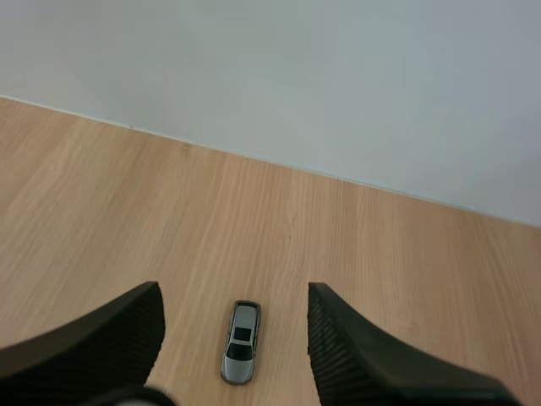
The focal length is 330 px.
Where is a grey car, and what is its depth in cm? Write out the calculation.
Position in the image: (245, 319)
Edges: (227, 340), (256, 344)
Apparent size = √((256 − 227)² + (344 − 340)²) = 29 px
Physical size ≈ 2.4 cm
Distance = focal length × physical size / apparent size = 330 × 2.4 / 29 = 27.3 cm
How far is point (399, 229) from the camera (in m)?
0.383
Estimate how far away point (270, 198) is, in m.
0.376
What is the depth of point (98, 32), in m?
0.295
